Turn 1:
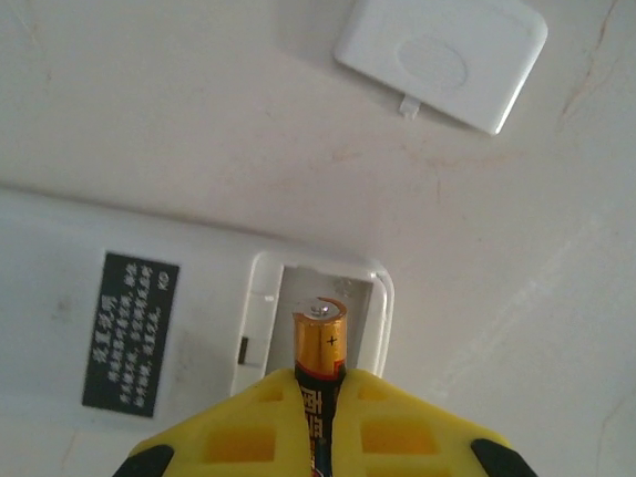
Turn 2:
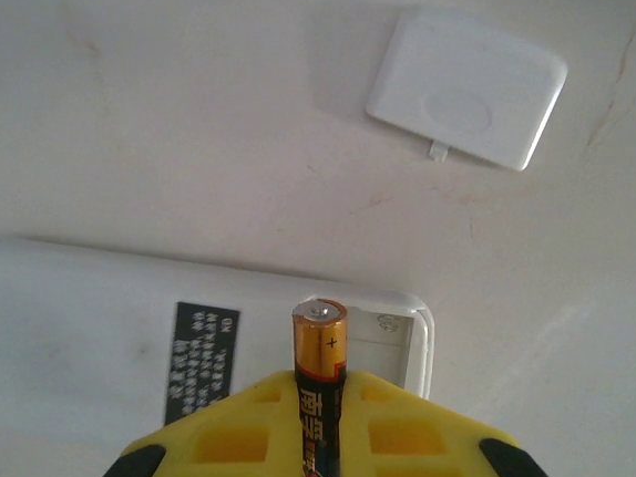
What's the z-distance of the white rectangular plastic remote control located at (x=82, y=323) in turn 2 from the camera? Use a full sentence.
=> The camera is separated from the white rectangular plastic remote control located at (x=82, y=323) in turn 2 by 11.6 cm.
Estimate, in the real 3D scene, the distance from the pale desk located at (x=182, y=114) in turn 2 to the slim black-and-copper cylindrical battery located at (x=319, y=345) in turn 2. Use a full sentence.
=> The actual distance between the pale desk located at (x=182, y=114) in turn 2 and the slim black-and-copper cylindrical battery located at (x=319, y=345) in turn 2 is close to 8.6 cm.
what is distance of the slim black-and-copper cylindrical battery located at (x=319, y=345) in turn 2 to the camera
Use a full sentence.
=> Relative to the camera, the slim black-and-copper cylindrical battery located at (x=319, y=345) in turn 2 sits at a depth of 8.0 cm.
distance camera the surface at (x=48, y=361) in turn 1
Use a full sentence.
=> The camera sees the surface at (x=48, y=361) in turn 1 at a depth of 9.9 cm.
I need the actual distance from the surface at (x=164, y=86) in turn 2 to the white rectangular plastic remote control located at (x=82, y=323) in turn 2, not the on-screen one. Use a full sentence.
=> The distance from the surface at (x=164, y=86) in turn 2 to the white rectangular plastic remote control located at (x=82, y=323) in turn 2 is 7.2 cm.
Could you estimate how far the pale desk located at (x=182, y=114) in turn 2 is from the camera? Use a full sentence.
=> Measured from the camera, the pale desk located at (x=182, y=114) in turn 2 is 13.0 cm away.
